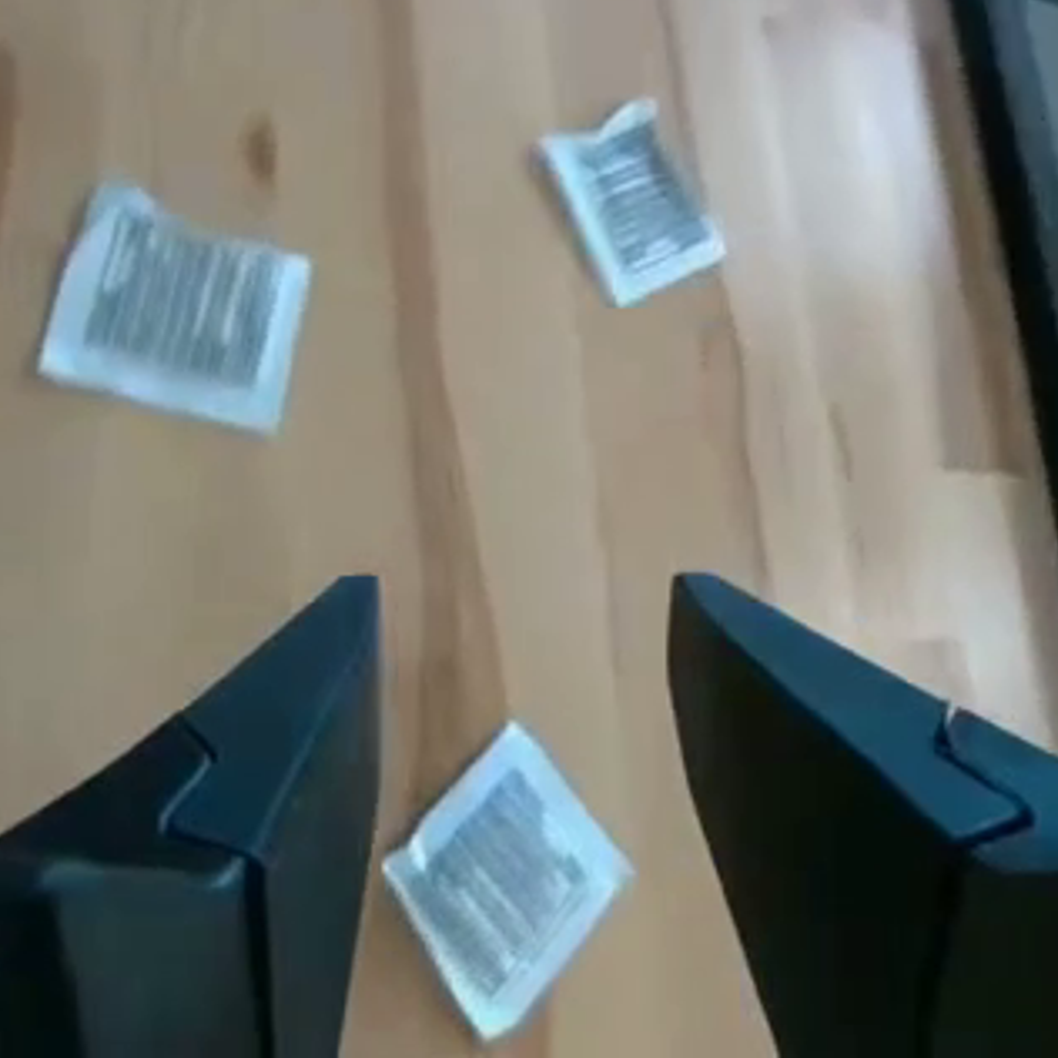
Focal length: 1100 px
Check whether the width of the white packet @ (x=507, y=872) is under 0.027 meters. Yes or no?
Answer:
No.
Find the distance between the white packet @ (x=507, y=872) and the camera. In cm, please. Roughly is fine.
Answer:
27
